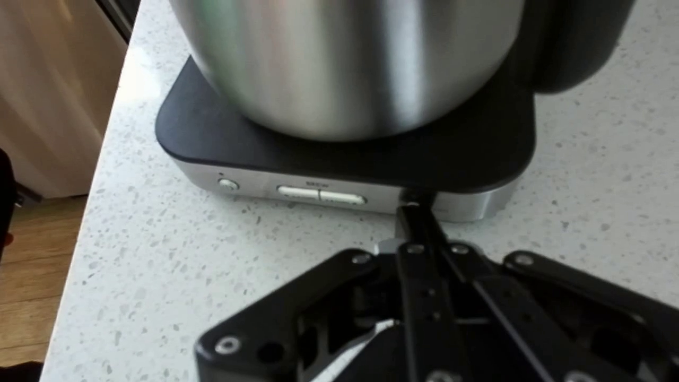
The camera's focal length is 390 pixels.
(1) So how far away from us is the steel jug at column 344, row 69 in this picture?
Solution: 13.1 cm
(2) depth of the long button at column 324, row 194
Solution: 17.2 cm
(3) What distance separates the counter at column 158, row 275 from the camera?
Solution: 18.8 cm
